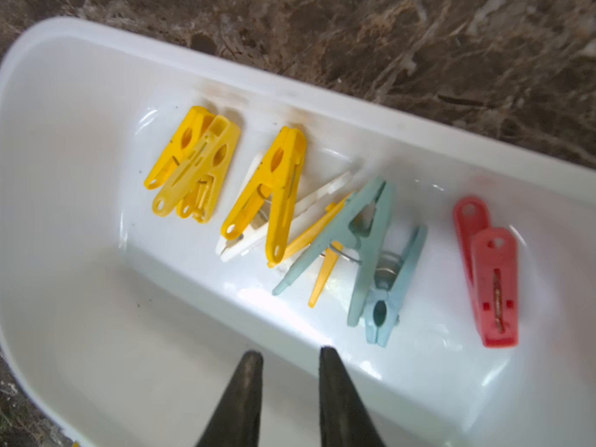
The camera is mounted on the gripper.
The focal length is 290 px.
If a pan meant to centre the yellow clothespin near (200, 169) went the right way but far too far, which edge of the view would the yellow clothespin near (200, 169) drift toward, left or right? right
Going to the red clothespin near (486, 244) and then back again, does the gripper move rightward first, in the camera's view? yes
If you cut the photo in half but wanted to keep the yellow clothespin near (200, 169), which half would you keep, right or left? left
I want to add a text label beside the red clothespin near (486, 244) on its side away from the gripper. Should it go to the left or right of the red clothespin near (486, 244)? right
